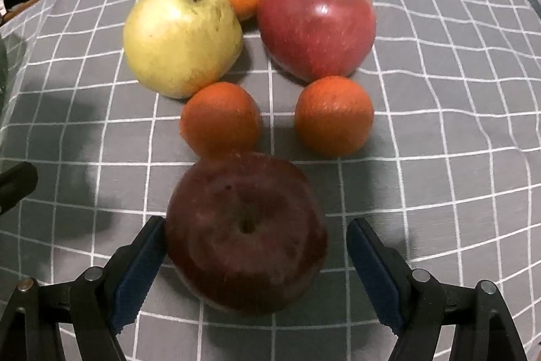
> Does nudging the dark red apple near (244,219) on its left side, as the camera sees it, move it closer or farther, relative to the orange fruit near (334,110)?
closer
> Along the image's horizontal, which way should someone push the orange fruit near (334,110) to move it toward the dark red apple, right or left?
left
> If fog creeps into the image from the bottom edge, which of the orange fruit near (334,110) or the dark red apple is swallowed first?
the dark red apple
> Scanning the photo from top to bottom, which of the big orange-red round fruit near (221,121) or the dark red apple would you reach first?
the big orange-red round fruit
